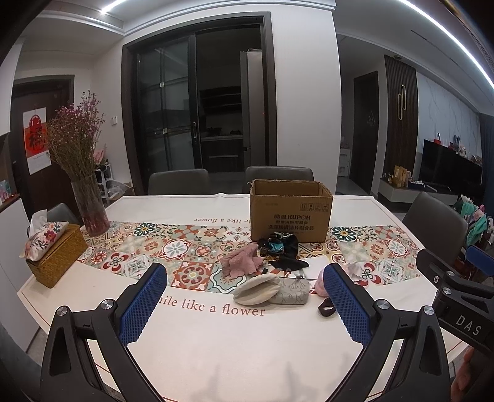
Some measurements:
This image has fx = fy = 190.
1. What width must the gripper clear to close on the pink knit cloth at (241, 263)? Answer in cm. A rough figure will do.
7cm
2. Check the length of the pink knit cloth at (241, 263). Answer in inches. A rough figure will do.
4in
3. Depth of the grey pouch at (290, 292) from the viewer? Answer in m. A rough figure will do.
0.36m
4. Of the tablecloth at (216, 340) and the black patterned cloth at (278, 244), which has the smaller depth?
the tablecloth
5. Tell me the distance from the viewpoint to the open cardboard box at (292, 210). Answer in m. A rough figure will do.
0.51m
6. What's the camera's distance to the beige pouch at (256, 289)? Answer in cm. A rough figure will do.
37cm
